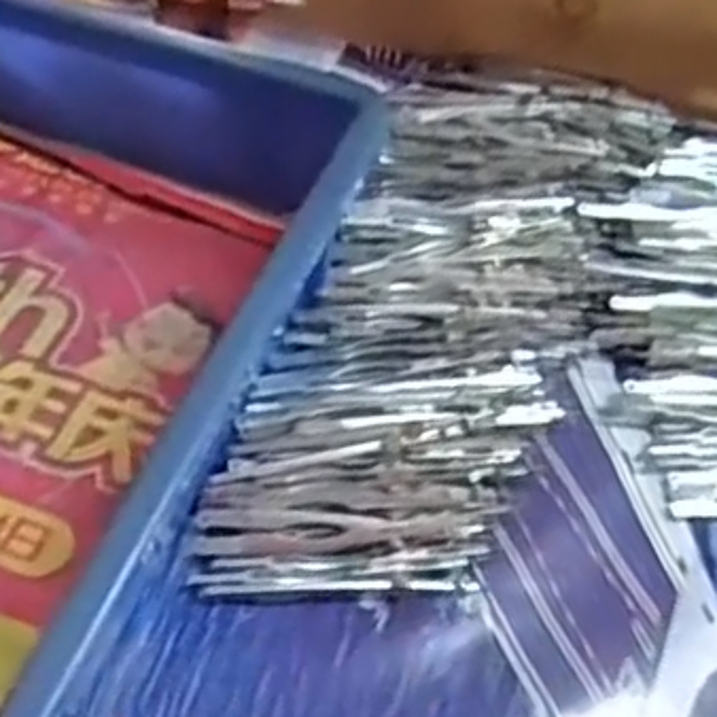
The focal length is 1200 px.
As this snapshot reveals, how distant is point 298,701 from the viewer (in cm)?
41.8

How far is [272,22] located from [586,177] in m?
0.20

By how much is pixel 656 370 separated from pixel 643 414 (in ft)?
0.08

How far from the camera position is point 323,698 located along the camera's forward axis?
1.376 feet

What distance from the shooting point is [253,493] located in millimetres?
463

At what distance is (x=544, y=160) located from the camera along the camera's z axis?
1.946 feet

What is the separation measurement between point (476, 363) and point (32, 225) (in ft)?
0.71

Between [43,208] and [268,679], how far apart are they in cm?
26.0

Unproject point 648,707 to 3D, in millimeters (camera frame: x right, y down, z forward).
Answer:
(103, 124, 423)

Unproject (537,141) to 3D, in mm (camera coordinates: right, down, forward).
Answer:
(90, -109, 606)

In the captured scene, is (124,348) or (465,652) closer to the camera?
(465,652)

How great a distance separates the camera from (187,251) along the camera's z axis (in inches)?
21.75

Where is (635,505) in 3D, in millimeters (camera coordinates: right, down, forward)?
(113, 61, 490)

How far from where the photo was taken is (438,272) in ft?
1.76

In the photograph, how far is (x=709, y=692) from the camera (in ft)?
1.43

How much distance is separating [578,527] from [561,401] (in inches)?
2.55

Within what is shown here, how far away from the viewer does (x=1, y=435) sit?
0.48m

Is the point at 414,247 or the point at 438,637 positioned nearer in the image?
the point at 438,637

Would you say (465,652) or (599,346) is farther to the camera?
(599,346)

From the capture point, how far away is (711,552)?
474 millimetres

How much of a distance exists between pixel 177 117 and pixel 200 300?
0.09 meters
